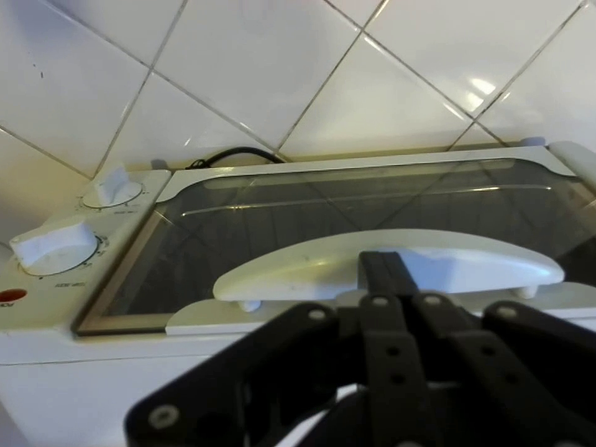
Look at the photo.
Of the white handle @ (x=284, y=273) and the spot at (x=464, y=47), which sits deeper in the scene? -> the spot at (x=464, y=47)
How far is the spot at (x=534, y=296) to the white handle @ (x=284, y=273)? Use inches. -> 4.2 inches
So how far away from us is the red power lamp @ (x=10, y=296) in this picture? Use inches. -> 9.0 inches
closer one? the door @ (x=296, y=217) / the spot at (x=176, y=99) -> the door @ (x=296, y=217)
